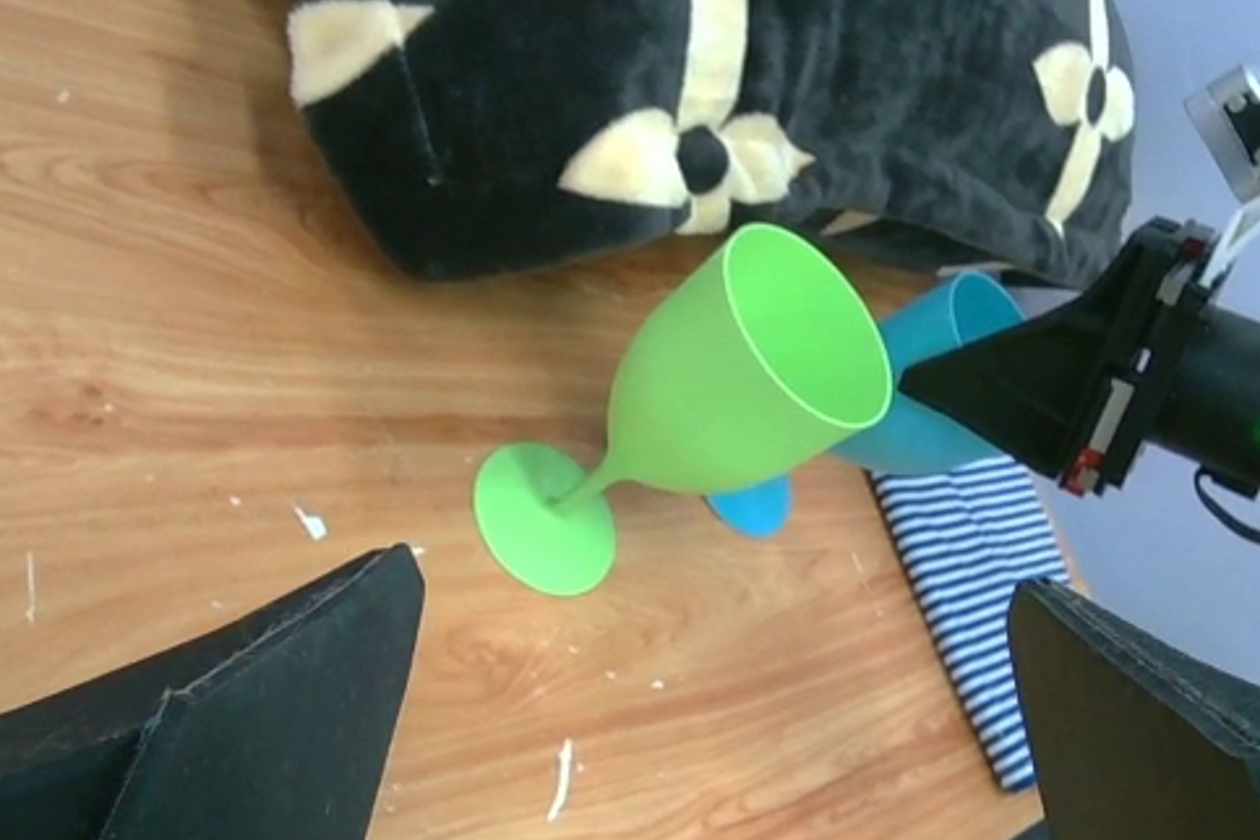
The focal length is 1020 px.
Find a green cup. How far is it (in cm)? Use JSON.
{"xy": [760, 363], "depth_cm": 32.2}
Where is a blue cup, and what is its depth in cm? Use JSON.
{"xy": [911, 442], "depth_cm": 46.0}
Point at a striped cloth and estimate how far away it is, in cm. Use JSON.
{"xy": [974, 533], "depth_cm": 70.2}
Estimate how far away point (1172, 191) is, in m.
0.838
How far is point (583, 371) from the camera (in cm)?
52.1
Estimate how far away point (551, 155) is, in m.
0.388
